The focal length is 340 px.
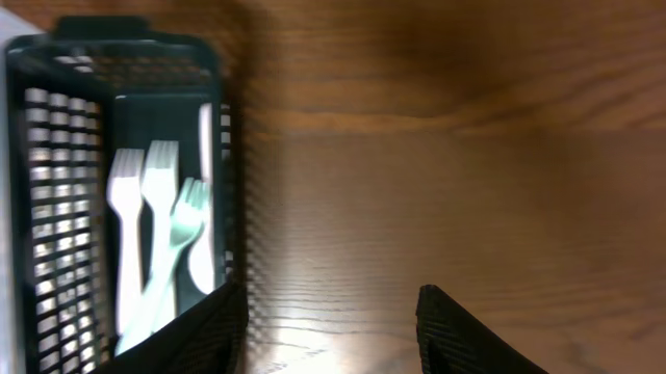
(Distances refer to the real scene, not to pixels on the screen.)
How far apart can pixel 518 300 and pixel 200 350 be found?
0.963 ft

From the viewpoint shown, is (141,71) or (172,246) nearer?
(141,71)

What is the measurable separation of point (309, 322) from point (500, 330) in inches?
6.42

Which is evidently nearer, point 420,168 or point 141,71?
point 141,71

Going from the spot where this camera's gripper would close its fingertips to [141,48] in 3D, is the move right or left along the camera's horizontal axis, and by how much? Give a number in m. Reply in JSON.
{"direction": "left", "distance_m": 0.108}

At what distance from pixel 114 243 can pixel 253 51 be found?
195mm

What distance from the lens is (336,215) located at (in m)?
0.282

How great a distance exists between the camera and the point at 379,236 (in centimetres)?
28.3

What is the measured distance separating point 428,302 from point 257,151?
0.218m

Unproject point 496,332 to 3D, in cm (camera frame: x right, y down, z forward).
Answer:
(14.3, 12.6, 28.7)

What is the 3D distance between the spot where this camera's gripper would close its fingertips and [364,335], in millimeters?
217

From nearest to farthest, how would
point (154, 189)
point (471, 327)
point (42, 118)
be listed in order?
point (471, 327)
point (42, 118)
point (154, 189)

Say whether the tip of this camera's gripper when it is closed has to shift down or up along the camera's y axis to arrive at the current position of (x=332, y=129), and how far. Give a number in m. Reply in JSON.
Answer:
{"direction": "up", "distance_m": 0.081}

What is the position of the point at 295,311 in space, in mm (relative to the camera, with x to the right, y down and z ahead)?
(-30, 107, 287)

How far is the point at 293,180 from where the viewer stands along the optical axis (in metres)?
0.281

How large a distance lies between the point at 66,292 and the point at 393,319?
0.247 meters

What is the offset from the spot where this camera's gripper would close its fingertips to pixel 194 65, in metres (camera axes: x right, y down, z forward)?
(-0.085, -0.110, 0.116)

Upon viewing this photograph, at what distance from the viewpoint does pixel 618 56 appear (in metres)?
0.273

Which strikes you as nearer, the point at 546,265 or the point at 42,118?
the point at 42,118

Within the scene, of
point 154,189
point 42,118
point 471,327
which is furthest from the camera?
point 154,189

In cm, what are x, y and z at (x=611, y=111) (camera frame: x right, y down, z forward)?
(23.2, -6.1, 27.5)

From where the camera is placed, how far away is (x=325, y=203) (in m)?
0.282

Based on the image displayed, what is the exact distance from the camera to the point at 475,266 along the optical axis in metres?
0.284

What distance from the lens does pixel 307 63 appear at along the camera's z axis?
276 mm

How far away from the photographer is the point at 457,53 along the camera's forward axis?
0.274 m

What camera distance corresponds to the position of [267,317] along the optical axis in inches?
11.32

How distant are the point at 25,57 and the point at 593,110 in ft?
1.318
